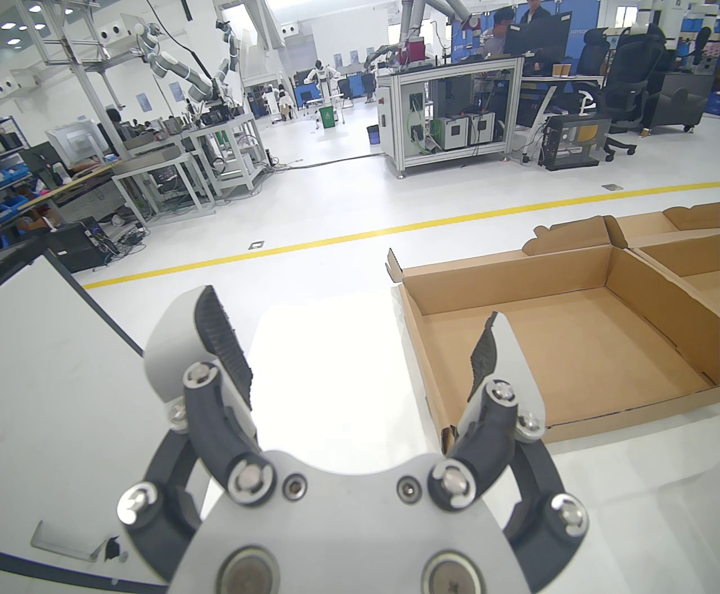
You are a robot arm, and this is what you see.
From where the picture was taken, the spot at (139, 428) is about 0.47 metres away.
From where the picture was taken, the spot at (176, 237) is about 2.77 metres away.
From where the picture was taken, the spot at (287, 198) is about 3.04 metres away.
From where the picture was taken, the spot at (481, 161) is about 2.87 metres away.
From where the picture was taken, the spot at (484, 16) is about 2.42 metres away.
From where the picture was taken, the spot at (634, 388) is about 0.27 metres away.
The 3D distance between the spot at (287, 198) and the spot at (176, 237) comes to 1.25 metres.
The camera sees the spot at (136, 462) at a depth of 0.44 metres.
